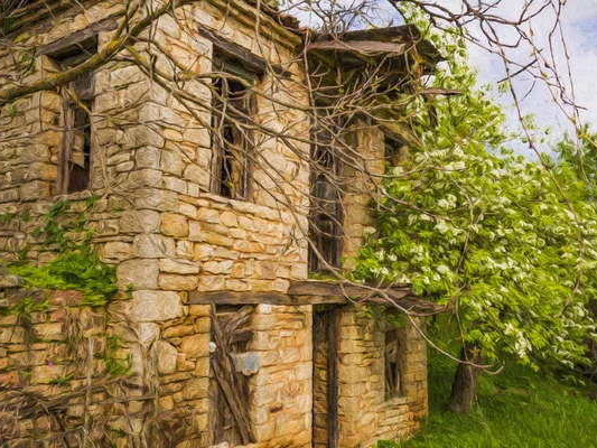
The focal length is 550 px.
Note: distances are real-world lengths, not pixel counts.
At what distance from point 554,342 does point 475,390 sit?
2635mm

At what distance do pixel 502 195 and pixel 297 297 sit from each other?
3.07m

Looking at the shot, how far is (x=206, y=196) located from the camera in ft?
17.6

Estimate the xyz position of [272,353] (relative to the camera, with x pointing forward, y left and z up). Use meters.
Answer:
(6.07, 0.28, -1.42)

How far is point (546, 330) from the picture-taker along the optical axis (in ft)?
24.1

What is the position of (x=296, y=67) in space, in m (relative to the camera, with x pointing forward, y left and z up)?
(6.68, 0.03, 1.89)

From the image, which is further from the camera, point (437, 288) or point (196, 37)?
point (437, 288)

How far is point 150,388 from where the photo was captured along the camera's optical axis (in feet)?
15.3

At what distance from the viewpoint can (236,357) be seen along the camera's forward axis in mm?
5713

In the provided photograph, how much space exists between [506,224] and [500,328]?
54.6 inches

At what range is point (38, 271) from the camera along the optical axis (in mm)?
4794

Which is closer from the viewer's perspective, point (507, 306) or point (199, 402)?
point (199, 402)

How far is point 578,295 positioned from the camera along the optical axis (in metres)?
7.77

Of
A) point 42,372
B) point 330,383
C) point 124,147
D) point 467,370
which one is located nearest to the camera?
point 42,372

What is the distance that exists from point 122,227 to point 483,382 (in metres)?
8.94

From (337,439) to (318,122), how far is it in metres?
5.35

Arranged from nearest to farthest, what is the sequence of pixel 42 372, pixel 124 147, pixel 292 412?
pixel 42 372 < pixel 124 147 < pixel 292 412

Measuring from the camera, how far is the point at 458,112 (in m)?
7.93

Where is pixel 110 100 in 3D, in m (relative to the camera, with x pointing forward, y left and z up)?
(5.25, 1.79, 1.17)

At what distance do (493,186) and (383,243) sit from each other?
159 cm

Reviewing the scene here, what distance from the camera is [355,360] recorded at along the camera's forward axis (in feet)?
24.3

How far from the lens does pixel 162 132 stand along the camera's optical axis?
5019mm
